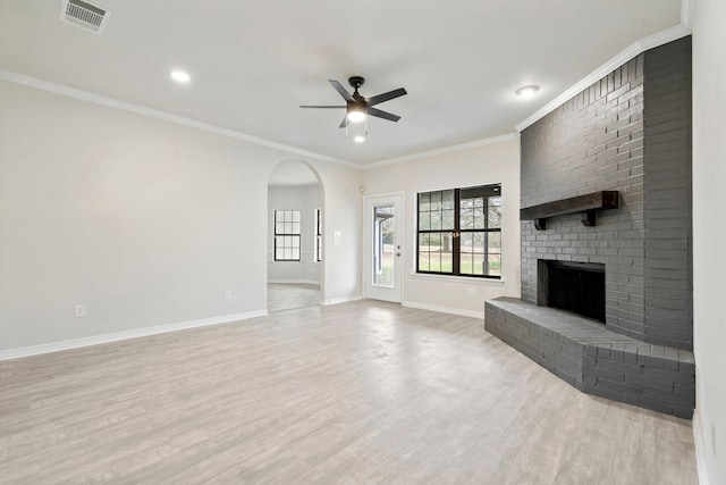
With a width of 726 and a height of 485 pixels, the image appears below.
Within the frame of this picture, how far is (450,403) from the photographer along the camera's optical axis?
2533 mm

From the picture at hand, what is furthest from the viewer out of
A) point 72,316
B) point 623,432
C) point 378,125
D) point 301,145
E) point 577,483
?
point 301,145

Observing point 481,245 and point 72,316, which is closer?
point 72,316

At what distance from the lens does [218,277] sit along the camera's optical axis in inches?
197

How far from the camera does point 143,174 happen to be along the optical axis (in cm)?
431

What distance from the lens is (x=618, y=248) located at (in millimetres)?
3027

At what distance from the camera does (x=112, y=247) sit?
13.3ft

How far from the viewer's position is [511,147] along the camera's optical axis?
17.0 ft

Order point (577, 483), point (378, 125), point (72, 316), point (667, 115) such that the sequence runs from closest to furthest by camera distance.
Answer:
point (577, 483) < point (667, 115) < point (72, 316) < point (378, 125)

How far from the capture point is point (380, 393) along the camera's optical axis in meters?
2.71

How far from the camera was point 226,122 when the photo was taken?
4.72 m

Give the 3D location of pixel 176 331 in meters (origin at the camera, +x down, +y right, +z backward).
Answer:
(1.19, -2.51, -4.54)

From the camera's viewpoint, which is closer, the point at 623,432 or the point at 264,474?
the point at 264,474

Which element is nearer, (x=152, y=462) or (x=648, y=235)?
(x=152, y=462)

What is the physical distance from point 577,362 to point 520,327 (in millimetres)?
952

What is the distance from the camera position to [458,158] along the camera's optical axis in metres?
5.81

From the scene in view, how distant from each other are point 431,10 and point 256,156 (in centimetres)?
376

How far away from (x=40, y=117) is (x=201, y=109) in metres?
1.59

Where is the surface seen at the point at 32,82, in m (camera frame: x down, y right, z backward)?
(-1.67, -3.45, -3.52)

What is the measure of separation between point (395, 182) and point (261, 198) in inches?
104

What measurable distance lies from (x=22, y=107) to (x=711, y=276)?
5710 mm

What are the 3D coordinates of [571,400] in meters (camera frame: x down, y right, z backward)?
(1.22, 1.61, -2.60)

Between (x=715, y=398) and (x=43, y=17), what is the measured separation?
4713 millimetres
